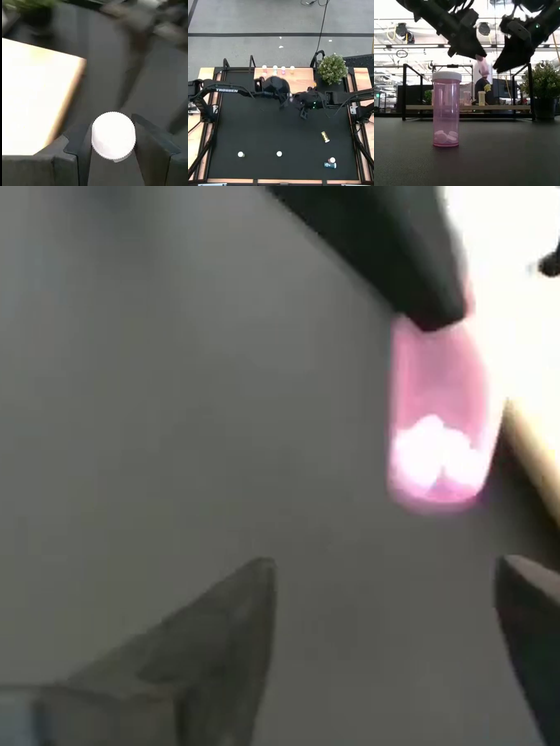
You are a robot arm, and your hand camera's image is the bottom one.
Determine the lateral and vertical displacement of the end effector required to align it with the held bottle at (437, 426) in the tool frame. Report lengths in mm. Roughly is fine. Return JSON. Use signs: + is right and up. Answer: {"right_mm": 11, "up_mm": 29}
In end-effector terms, how much left/right and up/down until the tool tip points at the pills at (437, 468) in mm? Roughly is fine. Return JSON. Positive means right and up. Answer: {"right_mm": 12, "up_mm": 18}
